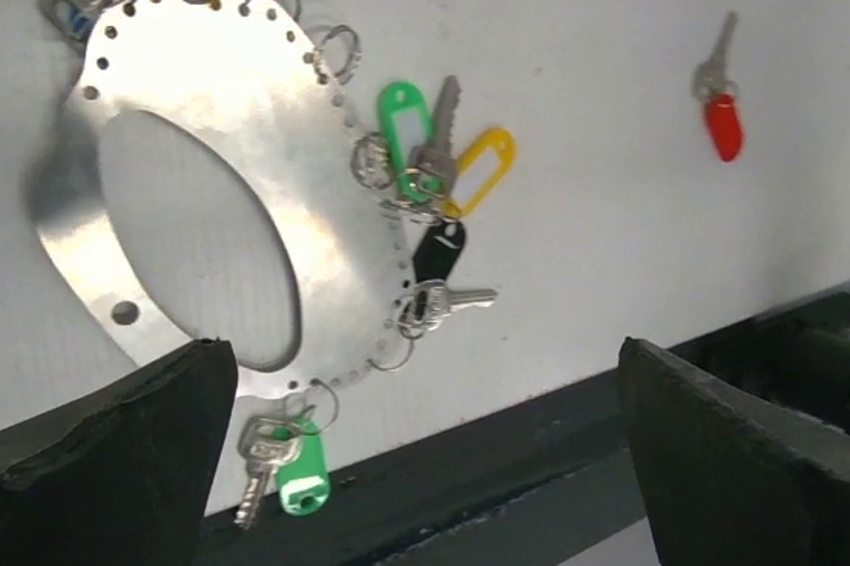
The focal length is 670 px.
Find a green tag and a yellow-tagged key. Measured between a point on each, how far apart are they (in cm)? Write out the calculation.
Green tag: pixel (299, 477), depth: about 28.9 cm
Yellow-tagged key: pixel (485, 160), depth: about 30.4 cm
Offset across the image: about 16.2 cm
Depth offset = 30.4 - 28.9 = 1.5 cm
Total distance = sqrt(offset across the image^2 + depth offset^2) = sqrt(16.2^2 + 1.5^2) = 16.3 cm
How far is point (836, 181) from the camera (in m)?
0.484
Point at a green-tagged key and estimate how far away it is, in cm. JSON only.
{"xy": [404, 109], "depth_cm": 27.4}
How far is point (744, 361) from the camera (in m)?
0.468
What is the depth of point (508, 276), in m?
0.331
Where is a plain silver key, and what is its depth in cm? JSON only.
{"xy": [269, 451], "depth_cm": 28.0}
